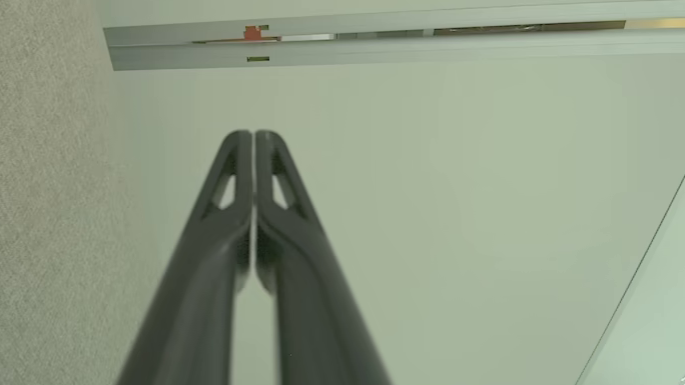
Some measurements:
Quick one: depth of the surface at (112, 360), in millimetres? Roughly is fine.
377 mm
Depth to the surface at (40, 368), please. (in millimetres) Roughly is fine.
265 mm
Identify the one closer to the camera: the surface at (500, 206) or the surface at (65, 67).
the surface at (65, 67)
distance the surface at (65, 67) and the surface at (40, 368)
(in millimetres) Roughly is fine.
185 mm
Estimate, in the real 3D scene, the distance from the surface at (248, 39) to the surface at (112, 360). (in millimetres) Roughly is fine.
488 mm
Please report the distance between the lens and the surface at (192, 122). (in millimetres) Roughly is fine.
775 mm
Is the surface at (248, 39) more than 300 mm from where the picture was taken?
yes
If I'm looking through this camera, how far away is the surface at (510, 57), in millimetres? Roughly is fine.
783 mm
